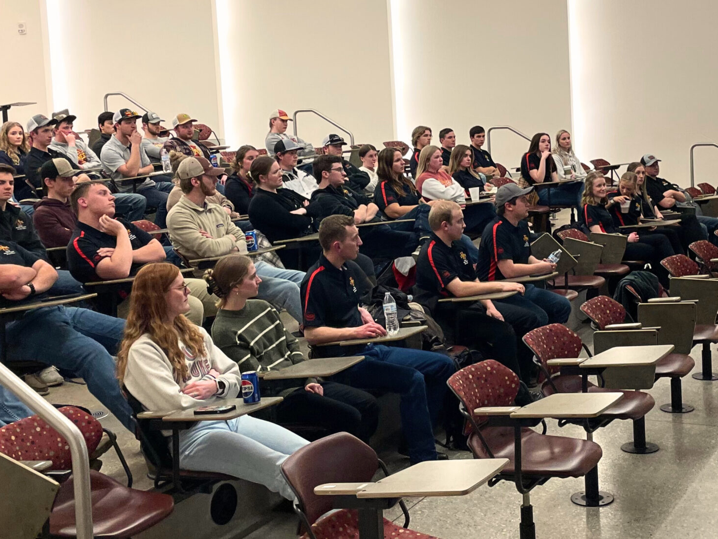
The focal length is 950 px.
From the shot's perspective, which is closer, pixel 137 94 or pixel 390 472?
pixel 390 472

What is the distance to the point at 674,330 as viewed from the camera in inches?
224

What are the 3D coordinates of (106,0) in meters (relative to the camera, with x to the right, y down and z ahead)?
(-4.79, -5.12, 18.23)

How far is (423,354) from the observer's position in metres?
5.08

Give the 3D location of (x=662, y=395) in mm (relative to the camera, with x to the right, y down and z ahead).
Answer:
(1990, 827, 6153)

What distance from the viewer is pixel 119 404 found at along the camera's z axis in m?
4.45

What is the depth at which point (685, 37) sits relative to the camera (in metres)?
15.8

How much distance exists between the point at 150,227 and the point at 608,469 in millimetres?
4401

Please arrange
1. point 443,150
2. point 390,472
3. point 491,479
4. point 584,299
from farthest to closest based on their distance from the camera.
1. point 443,150
2. point 584,299
3. point 390,472
4. point 491,479

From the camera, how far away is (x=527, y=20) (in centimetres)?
1665

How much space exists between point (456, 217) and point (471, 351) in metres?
0.88

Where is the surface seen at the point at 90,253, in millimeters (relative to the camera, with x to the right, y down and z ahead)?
(-1541, -91, 5506)

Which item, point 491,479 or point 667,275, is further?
point 667,275

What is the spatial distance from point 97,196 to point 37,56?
13.2 meters

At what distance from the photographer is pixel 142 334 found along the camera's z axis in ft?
12.6

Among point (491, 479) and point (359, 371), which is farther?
point (359, 371)

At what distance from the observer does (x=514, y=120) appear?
16.9m

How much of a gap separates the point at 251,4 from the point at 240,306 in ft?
48.5

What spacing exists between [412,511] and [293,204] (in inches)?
146

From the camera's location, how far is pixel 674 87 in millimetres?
16005

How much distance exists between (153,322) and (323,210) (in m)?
4.23

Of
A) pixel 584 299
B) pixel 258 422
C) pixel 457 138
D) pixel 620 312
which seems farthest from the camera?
pixel 457 138

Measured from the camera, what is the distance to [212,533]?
12.9 feet
